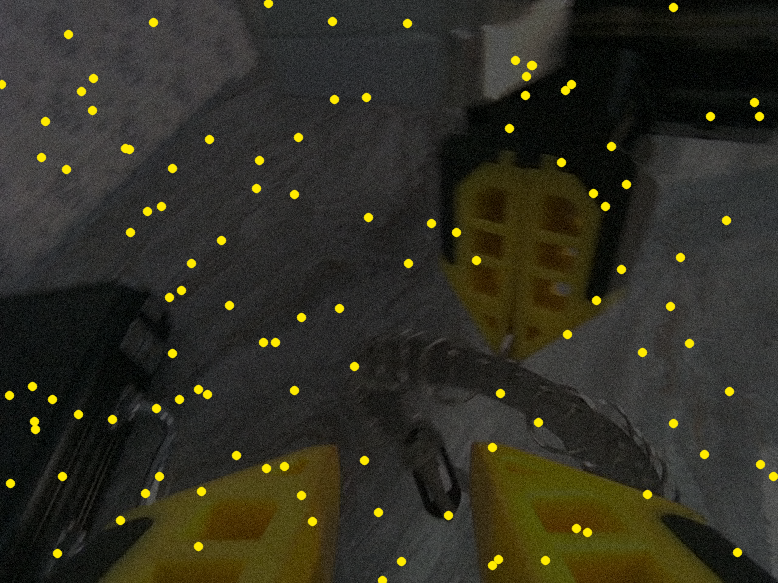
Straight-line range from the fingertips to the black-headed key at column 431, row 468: 148 millimetres.
